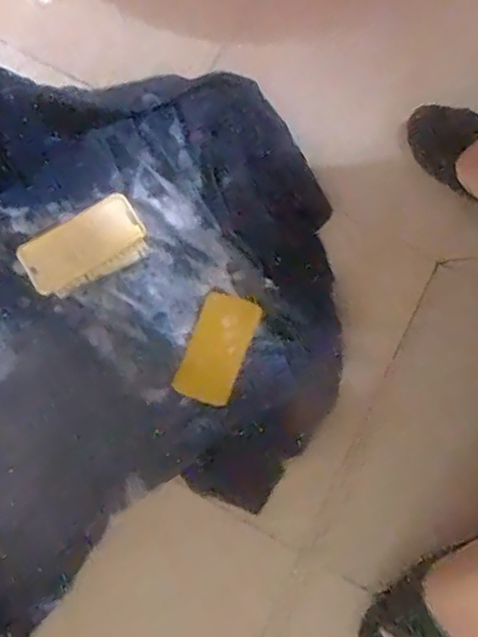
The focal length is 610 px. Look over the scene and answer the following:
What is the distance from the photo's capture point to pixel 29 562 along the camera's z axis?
515 mm

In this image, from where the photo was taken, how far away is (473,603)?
1.610ft

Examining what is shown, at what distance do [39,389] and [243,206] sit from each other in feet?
0.838

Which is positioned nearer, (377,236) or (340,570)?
(340,570)

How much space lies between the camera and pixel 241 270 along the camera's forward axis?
0.565 meters

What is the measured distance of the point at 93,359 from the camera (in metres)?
0.556

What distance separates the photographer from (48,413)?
54.4cm

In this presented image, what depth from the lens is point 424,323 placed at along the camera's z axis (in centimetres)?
56.5

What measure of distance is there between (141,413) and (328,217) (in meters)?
0.257

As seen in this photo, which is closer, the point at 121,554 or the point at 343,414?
the point at 343,414

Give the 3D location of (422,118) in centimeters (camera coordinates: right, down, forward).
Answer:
(18.1, -19.7, 58.4)

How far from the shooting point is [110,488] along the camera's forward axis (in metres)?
0.536

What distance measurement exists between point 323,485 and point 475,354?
0.594ft

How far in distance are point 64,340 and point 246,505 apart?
0.721 feet

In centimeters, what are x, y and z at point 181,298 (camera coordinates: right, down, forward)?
(-5.3, -1.9, 56.6)

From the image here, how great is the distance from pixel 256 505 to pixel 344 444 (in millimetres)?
94

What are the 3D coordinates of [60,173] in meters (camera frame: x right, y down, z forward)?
(-0.164, -0.133, 0.547)

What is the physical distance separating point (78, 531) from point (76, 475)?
46mm

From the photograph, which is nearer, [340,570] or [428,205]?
[340,570]

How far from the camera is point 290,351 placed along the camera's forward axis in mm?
553

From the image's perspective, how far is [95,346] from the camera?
21.96 inches
